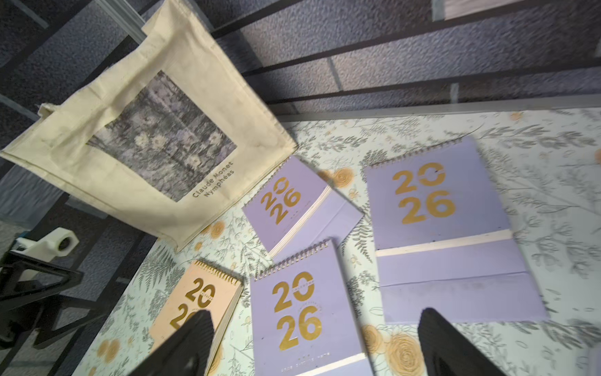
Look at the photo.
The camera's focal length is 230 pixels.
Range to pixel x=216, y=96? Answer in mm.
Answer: Approximately 431 mm.
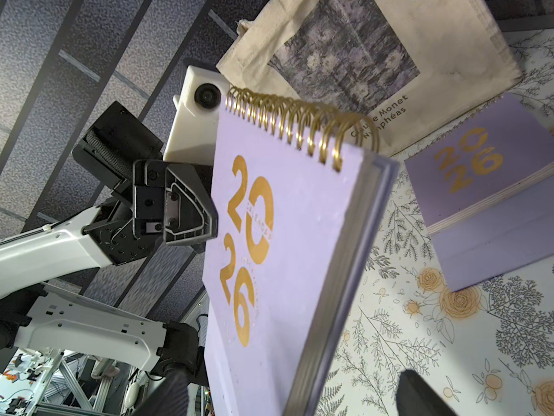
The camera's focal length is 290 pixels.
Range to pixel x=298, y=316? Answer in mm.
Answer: Approximately 91 mm.
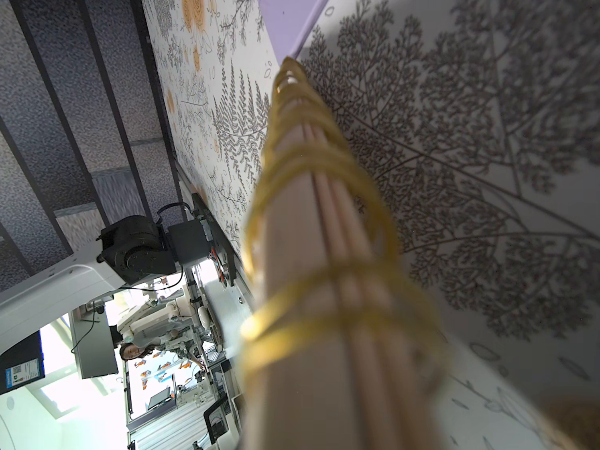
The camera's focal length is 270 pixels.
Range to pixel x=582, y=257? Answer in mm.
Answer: Approximately 64 mm.
